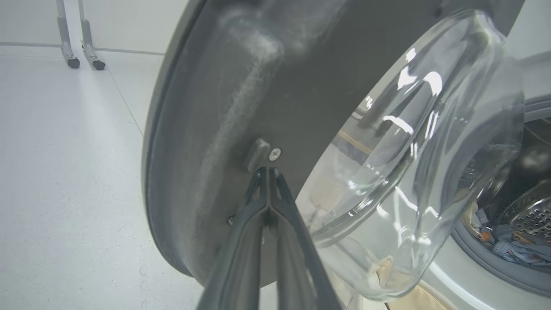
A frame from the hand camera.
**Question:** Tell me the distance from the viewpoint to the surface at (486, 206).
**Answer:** Its depth is about 0.452 m.

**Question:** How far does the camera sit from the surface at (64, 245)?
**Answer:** Around 0.477 m.

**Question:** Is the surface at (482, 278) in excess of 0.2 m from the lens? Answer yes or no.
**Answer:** yes

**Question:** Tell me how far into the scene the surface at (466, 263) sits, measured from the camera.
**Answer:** The depth is 0.407 m.

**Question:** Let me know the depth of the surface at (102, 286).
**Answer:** 0.449 m, roughly.

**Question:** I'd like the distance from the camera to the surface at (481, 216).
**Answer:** That's 0.433 m.

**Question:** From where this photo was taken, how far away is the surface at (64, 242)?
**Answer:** Roughly 0.482 m.

